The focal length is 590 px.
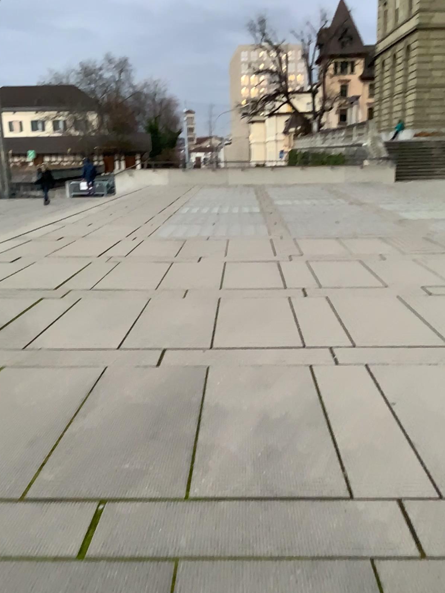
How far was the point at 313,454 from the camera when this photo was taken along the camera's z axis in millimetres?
3009

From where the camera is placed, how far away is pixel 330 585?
2.09m

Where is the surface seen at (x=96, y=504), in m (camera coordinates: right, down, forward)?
(-0.56, 0.92, 2.62)

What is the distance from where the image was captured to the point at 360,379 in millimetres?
4013

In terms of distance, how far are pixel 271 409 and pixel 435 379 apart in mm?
1237

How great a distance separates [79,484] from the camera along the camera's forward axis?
277 centimetres

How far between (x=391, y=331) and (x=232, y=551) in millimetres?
3057

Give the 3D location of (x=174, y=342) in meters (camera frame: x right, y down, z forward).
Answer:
(-0.39, 0.38, 4.76)

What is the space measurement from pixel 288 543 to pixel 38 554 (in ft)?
3.20

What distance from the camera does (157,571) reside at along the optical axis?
7.16 feet

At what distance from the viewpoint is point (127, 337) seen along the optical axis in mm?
4888

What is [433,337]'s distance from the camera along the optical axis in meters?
4.76

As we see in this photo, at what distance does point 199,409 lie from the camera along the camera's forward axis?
3.57 m

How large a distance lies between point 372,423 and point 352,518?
93 cm

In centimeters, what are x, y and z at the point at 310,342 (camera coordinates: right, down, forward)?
(71, 38, 475)

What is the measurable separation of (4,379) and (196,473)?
6.06ft

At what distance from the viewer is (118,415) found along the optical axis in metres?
3.50
